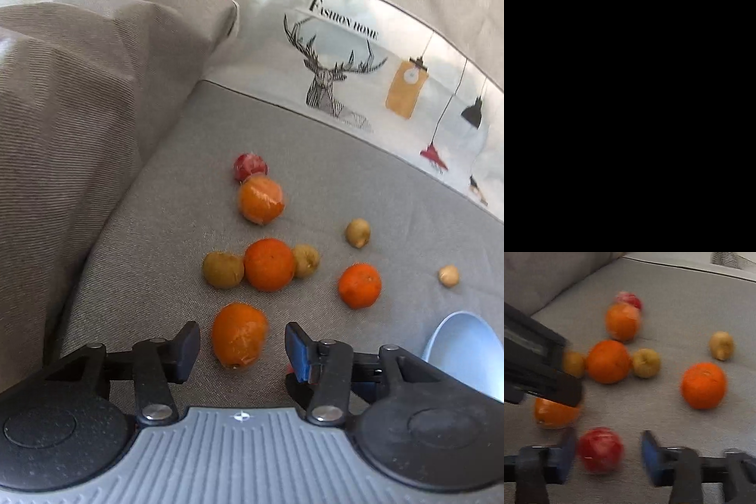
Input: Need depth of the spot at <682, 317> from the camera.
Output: roughly 12.0 in
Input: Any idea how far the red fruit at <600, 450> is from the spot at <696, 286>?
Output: roughly 11.7 in
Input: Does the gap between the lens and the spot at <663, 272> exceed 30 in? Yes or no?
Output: no
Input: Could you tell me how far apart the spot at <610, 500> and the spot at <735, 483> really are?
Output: roughly 4.5 in
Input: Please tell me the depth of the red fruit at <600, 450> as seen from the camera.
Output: roughly 6.0 in
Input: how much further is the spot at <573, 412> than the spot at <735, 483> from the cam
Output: roughly 5.0 in
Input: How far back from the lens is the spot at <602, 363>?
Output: roughly 8.7 in
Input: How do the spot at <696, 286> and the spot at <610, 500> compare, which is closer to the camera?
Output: the spot at <610, 500>
